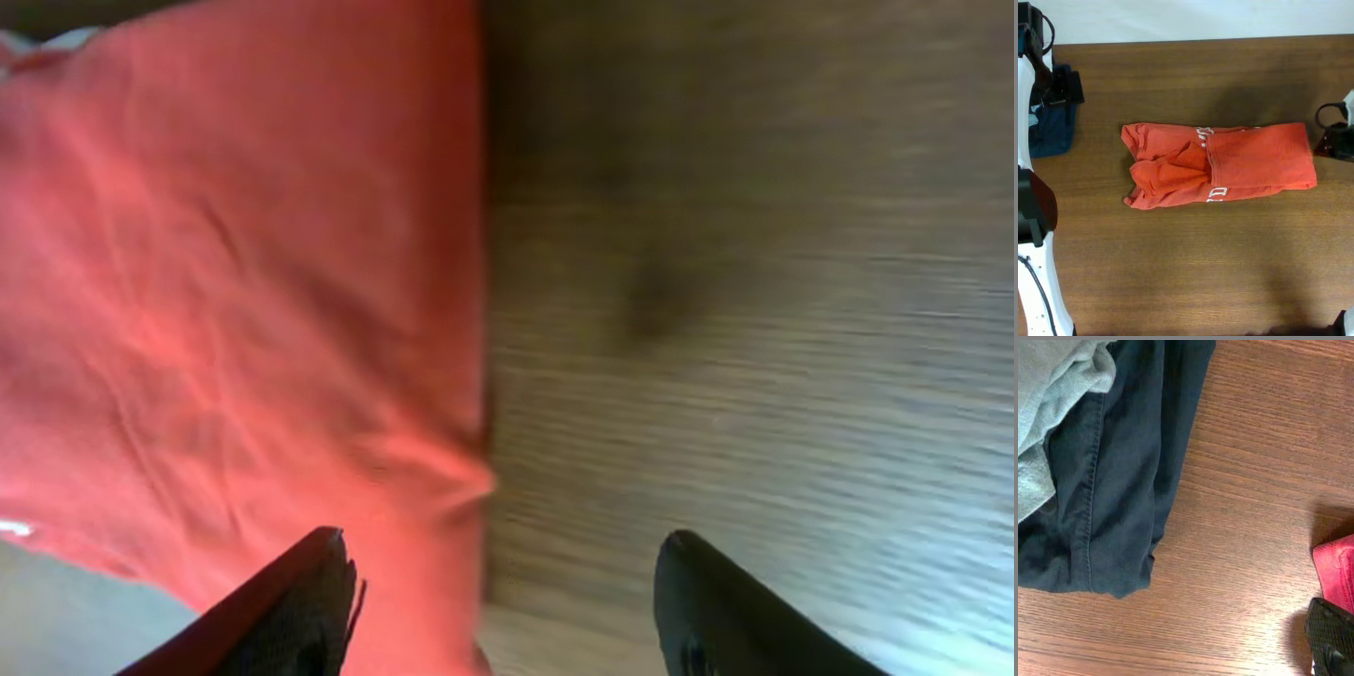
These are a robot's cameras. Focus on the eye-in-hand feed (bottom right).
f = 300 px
- Distance from the jaw tips to the dark navy garment located at (1114, 480) along the approach axis? [mm] Just the number.
= 94
- To aim straight at the dark navy garment located at (1114, 480), how far up or down in the gripper's frame should the gripper travel? [mm]
= 9 up
- Left or right of the claw is the dark navy garment located at (1114, 480)?
= left
